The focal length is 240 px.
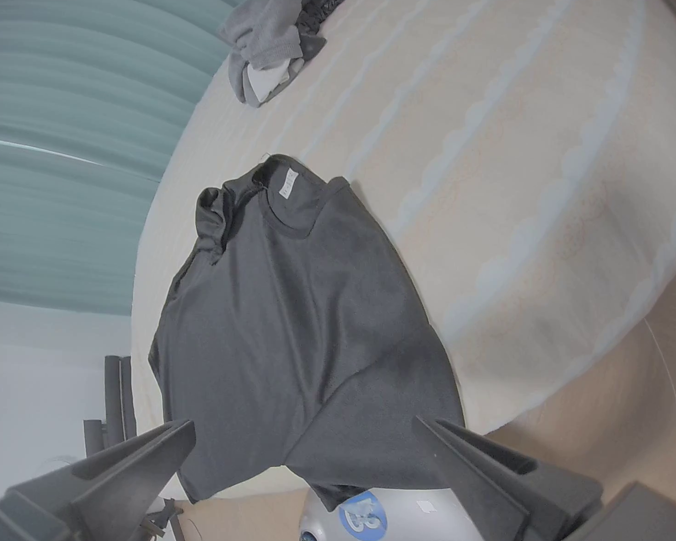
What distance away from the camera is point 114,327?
173.8cm

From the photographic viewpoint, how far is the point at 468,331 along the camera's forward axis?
0.130 meters

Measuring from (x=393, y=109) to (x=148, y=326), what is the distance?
0.857 meters

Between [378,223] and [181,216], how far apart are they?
590mm

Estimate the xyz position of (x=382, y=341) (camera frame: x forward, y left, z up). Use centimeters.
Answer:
(15.2, -3.0, -4.5)

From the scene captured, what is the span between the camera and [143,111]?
990mm

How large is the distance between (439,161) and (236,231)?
25.9 cm

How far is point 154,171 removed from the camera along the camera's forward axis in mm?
1269

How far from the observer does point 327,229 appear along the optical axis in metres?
0.206

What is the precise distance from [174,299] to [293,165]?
39.4cm

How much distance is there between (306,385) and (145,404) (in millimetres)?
743

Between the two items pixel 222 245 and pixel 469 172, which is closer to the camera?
pixel 469 172

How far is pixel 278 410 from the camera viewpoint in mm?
194

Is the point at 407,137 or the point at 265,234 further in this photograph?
the point at 265,234

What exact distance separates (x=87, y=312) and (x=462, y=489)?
2994 millimetres

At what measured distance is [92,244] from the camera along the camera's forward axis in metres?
1.277

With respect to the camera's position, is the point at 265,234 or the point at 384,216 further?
the point at 265,234

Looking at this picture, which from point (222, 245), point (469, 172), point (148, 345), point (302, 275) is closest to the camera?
point (469, 172)

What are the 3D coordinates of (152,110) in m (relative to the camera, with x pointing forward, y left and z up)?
(1.017, 1.034, 1.001)

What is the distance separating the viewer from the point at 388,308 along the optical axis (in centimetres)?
15.7

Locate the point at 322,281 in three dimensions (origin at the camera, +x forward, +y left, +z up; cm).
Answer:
(19.9, 1.3, -0.9)

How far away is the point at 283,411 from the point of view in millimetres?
190

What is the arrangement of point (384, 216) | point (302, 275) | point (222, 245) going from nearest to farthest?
point (384, 216), point (302, 275), point (222, 245)
